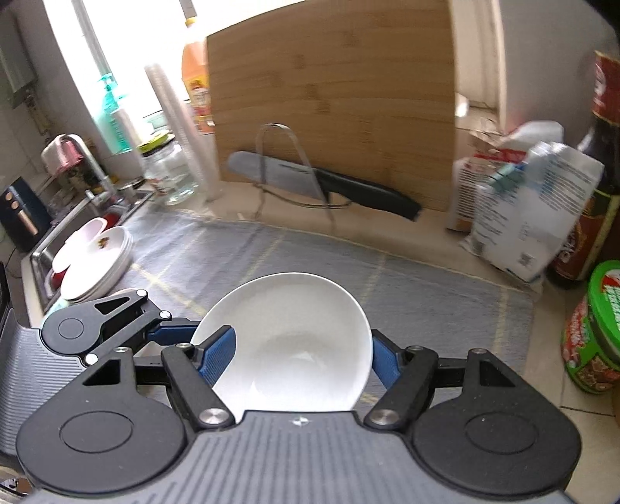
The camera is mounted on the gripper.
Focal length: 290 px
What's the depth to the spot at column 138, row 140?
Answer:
55.6cm or so.
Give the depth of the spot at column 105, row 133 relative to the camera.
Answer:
Maybe 75.5cm.
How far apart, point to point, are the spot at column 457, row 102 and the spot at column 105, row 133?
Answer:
Roughly 102.9cm.
